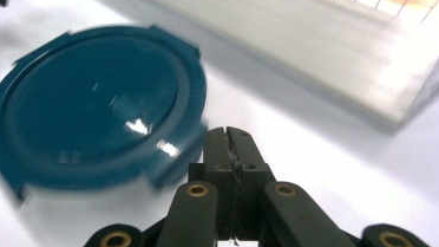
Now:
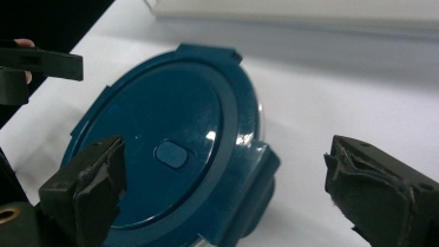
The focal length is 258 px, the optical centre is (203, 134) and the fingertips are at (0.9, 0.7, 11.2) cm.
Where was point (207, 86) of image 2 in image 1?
[169, 69]
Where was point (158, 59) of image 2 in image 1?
[130, 30]
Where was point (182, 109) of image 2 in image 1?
[143, 79]
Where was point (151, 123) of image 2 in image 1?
[111, 81]
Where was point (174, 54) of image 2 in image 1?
[145, 32]
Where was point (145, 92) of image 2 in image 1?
[111, 53]
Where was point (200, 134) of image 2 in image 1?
[154, 103]
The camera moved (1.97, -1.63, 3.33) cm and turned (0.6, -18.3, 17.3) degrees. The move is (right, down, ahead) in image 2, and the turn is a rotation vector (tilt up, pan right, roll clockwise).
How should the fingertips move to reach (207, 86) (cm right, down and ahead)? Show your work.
Match in image 1: (169, 69)
Lens distortion: small
Corrected for the turn = (169, 69) rotated by (-0.6, 18.3, -17.3) degrees = (233, 73)
Shift in x = 233 − 207 = 26 px
Pixels from centre = 233 − 203 = 30 px
Depth = (focal length × move right − pixels from centre × move ahead) / shift = (258 × 1.97 − 30 × 3.33) / 26 = (508.26 − 99.9) / 26 = 408.36 / 26 = 15.7 cm
Right of the camera = (x − centre x) × depth / focal length = (207 − 203) × 15.7 / 258 = 0.2 cm
Down from the camera = (y − centre y) × depth / focal length = (86 − 134) × 15.7 / 258 = -2.9 cm
Offset = (right, down, depth) − fingertips = (0.2, -2.9, 15.7) − (0.9, 0.7, 11.2) = (-0.7, -3.6, 4.5) cm
Between the fingers? no
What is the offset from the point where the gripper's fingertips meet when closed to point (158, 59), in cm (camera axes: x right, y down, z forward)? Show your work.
Match in image 1: (130, 30)
Lens distortion: small
Corrected for the turn = (130, 30) rotated by (-0.6, 18.3, -17.3) degrees = (188, 51)
Shift in x = 188 − 158 = 30 px
Pixels from centre = 188 − 203 = -15 px
Depth = (focal length × move right − pixels from centre × move ahead) / shift = (258 × 1.97 − (-15) × 3.33) / 30 = (508.26 − (-49.95)) / 30 = 558.21 / 30 = 18.6 cm
Right of the camera = (x − centre x) × depth / focal length = (158 − 203) × 18.6 / 258 = -3.2 cm
Down from the camera = (y − centre y) × depth / focal length = (59 − 134) × 18.6 / 258 = -5.4 cm
Offset = (right, down, depth) − fingertips = (-3.2, -5.4, 18.6) − (0.9, 0.7, 11.2) = (-4.1, -6.1, 7.4) cm
Between the fingers? no
